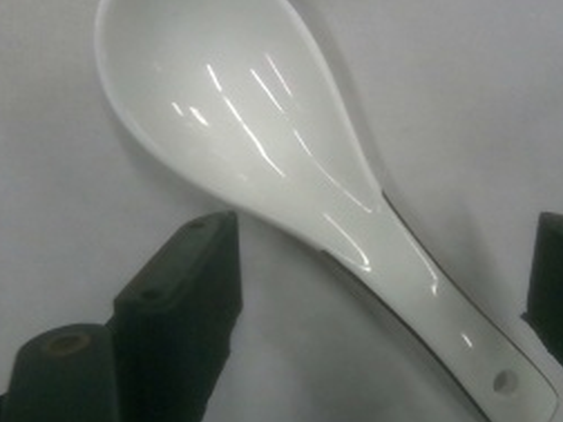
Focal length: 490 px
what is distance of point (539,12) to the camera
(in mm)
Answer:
It's 118 millimetres away.
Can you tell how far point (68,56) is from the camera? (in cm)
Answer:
Its depth is about 11.8 centimetres.
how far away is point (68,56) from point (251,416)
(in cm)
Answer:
Best guess: 9.4 centimetres.
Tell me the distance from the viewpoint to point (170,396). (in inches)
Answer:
Estimated at 2.7 inches.
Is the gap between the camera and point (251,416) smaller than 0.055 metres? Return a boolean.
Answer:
false
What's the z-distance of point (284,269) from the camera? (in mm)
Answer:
Approximately 116 millimetres.
